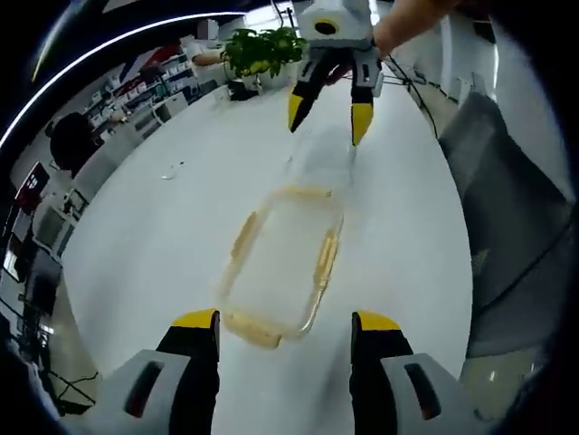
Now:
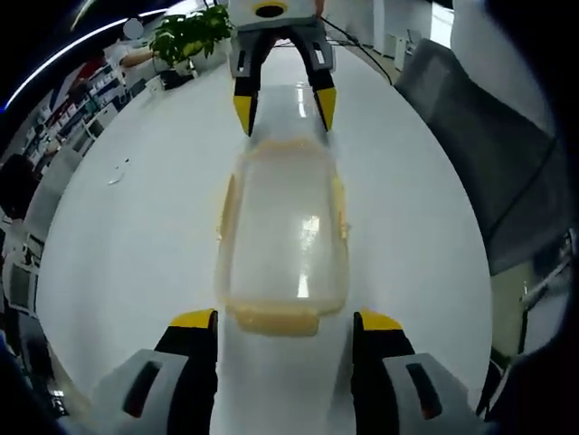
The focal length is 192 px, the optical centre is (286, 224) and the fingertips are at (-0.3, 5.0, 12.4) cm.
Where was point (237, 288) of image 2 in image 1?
[232, 300]
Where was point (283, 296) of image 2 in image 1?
[263, 314]
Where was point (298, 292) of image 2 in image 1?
[275, 315]
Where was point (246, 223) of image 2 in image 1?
[256, 254]
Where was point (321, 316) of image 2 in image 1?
[283, 339]
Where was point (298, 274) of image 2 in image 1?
[281, 302]
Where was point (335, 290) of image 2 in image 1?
[301, 321]
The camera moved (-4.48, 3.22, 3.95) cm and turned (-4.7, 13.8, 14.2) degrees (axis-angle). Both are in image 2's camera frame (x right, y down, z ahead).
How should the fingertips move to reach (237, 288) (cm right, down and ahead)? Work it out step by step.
Match in image 1: (232, 300)
Lens distortion: small
Without the rotation = (232, 300) rotated by (4.7, -13.8, -14.2) degrees = (201, 306)
Shift in x = 201 − 237 = -36 px
Pixels from centre = 201 − 286 = -85 px
Depth = (focal length × move right − pixels from centre × move ahead) ÷ shift = (192 × (-4.48) − (-85) × 3.95) ÷ (-36) = (-860.16 − (-335.75)) ÷ (-36) = -524.41 ÷ (-36) = 14.6 cm
Right of the camera ≈ -4.0 cm
Down from the camera ≈ 5.2 cm
Offset = (right, down, depth) − fingertips = (-4.0, 5.2, 14.6) − (-0.3, 5.0, 12.4) = (-3.7, 0.2, 2.2) cm
If I closed now, would that point be between the fingertips? no
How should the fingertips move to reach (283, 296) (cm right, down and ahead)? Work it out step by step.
Match in image 1: (263, 314)
Lens distortion: small
Without the rotation = (263, 314) rotated by (4.7, -13.8, -14.2) degrees = (238, 308)
Shift in x = 238 − 283 = -45 px
Pixels from centre = 238 − 286 = -48 px
Depth = (focal length × move right − pixels from centre × move ahead) ÷ shift = (192 × (-4.48) − (-48) × 3.95) ÷ (-45) = (-860.16 − (-189.6)) ÷ (-45) = -670.56 ÷ (-45) = 14.9 cm
Right of the camera ≈ -0.2 cm
Down from the camera ≈ 5.8 cm
Offset = (right, down, depth) − fingertips = (-0.2, 5.8, 14.9) − (-0.3, 5.0, 12.4) = (0.1, 0.8, 2.5) cm
If I closed now, would that point be between the fingertips? no
